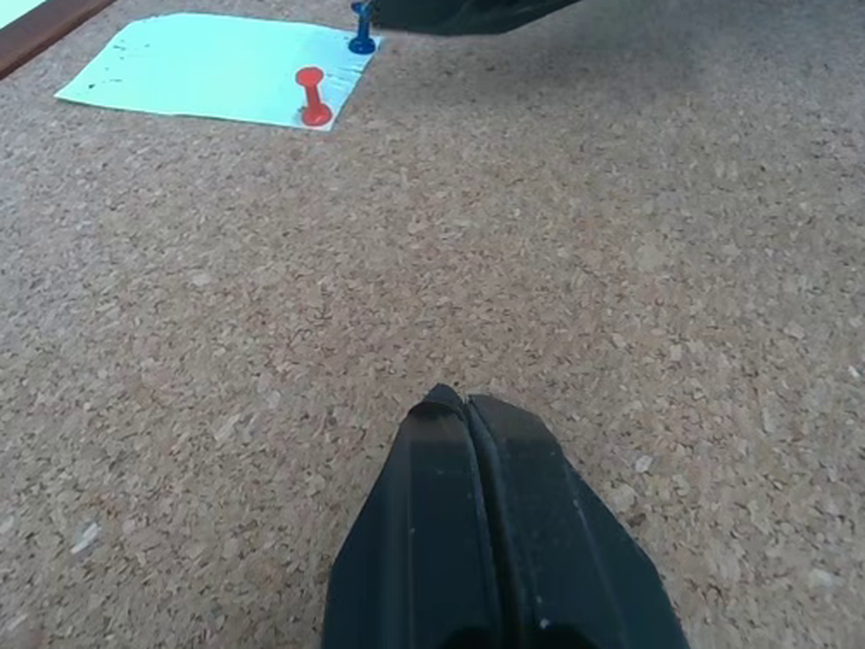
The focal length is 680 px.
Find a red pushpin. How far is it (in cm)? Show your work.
Location: (316, 113)
Edges: (306, 68), (318, 124)
Apparent span = √((318 − 306)² + (124 − 68)²) = 57 px
Real span ≈ 1.4 cm
Distance from the camera = focal length × real span / apparent span = 680 × 1.4 / 57 = 16.7 cm
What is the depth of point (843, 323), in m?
0.117
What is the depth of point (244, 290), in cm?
12.9
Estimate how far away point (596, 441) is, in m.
0.105
